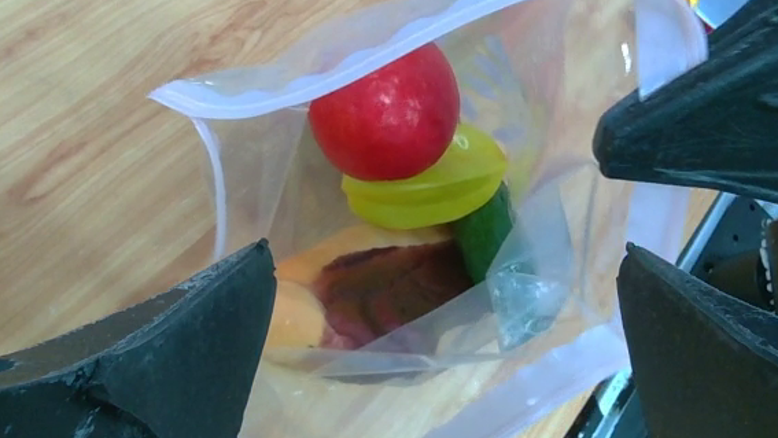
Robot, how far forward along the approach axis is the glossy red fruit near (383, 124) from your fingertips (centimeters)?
11.0 cm
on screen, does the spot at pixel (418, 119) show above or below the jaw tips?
Above
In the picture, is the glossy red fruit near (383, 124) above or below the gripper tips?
Above
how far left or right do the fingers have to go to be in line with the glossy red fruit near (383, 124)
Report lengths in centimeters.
Left by 3.0 cm
